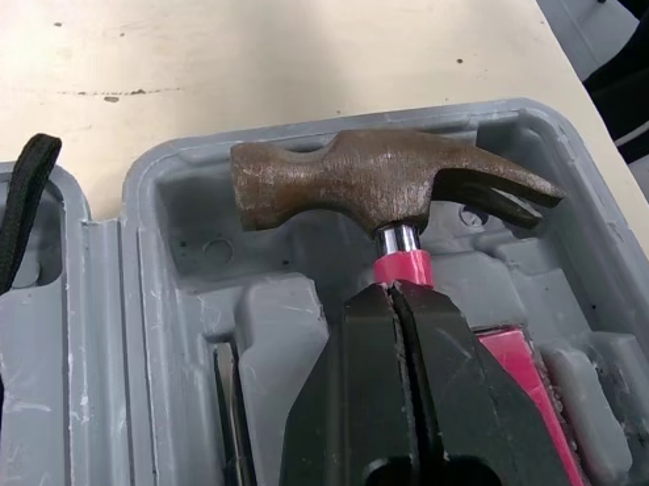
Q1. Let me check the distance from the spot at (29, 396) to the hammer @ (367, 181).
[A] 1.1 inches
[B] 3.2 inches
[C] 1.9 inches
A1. B

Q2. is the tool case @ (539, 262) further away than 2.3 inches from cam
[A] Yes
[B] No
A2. A

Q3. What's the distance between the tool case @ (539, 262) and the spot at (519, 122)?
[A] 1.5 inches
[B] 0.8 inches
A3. A

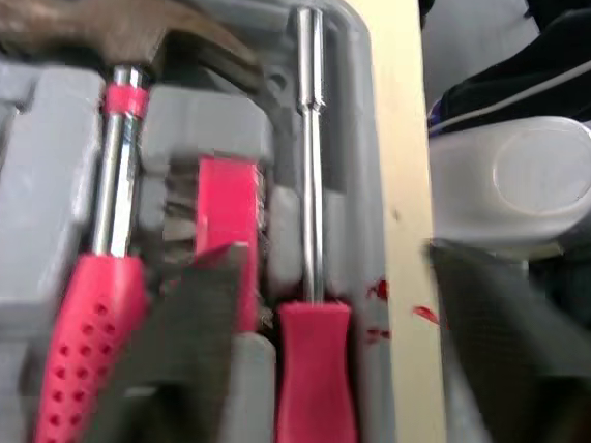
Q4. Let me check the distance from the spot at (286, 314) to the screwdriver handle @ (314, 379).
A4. 0.7 inches.

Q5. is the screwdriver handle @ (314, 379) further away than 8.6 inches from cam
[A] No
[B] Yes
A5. A

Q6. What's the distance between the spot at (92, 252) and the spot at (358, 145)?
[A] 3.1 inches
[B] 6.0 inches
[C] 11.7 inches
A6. A

